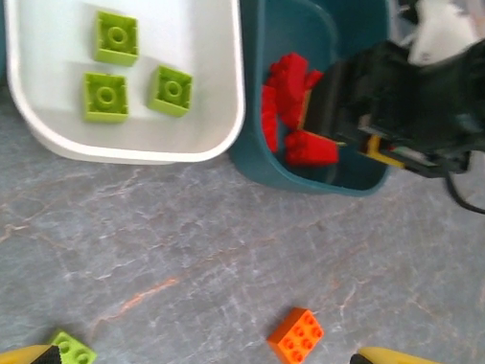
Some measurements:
**The orange brick less wide than 0.087 metres? Return a boolean.**
True

**Tell me how far into the scene the orange brick sits, measured from the camera.**
Close to 0.351 metres.

